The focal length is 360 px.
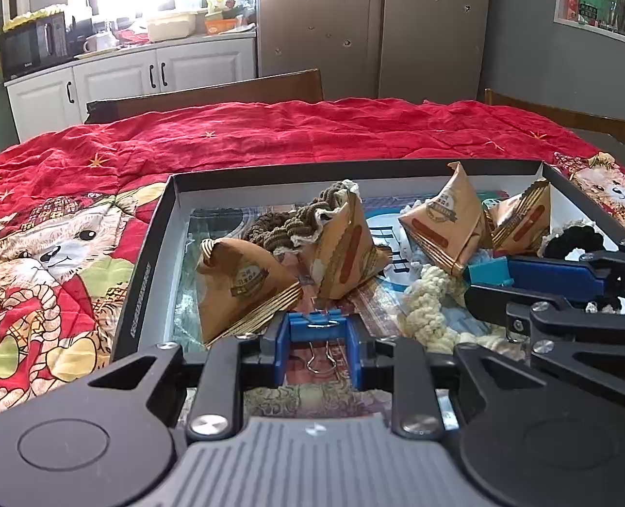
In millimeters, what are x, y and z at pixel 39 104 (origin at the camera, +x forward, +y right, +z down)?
(1335, -1404, -736)

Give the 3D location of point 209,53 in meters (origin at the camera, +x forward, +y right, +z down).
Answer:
(1.405, -0.469, -0.897)

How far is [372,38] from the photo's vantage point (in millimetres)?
1151

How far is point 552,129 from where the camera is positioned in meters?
0.468

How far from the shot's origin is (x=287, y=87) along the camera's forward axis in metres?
0.633

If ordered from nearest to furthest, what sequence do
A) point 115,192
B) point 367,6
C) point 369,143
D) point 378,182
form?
point 378,182 → point 115,192 → point 369,143 → point 367,6

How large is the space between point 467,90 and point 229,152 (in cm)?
134.9

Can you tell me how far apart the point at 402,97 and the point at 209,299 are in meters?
1.360

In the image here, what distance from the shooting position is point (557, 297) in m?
0.122

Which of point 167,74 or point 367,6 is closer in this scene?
point 367,6

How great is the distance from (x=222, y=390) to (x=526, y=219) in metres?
0.213

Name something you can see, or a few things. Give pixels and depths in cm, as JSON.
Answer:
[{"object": "shallow black-rimmed cardboard tray", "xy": [147, 261], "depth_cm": 17.7}, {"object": "blue metal binder clip", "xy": [317, 324], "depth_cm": 13.4}]

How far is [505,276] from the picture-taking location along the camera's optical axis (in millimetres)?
175

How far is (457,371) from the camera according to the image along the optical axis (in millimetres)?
88

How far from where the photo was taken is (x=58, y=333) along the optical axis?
0.171 meters

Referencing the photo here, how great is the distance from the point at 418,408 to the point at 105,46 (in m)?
1.952

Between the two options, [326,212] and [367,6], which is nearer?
[326,212]

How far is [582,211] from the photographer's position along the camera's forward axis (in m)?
0.238
